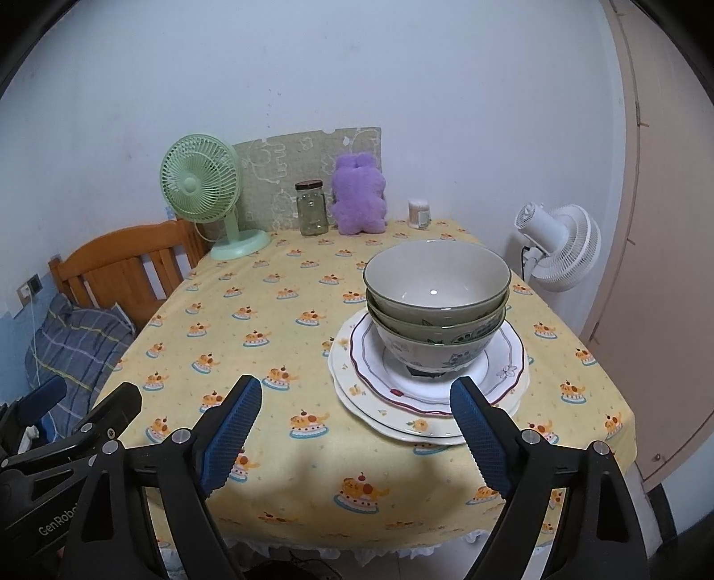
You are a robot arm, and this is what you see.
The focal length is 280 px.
viewer distance to the table @ [268, 312]: 417 mm.
farther item, the spot at [520, 308] vs the white fan @ [558, 246]: The white fan @ [558, 246].
line length the spot at [394, 270] to the purple plush @ [359, 201]: 447 mm.
the small white container @ [418, 213] depth (from camera): 680 mm.
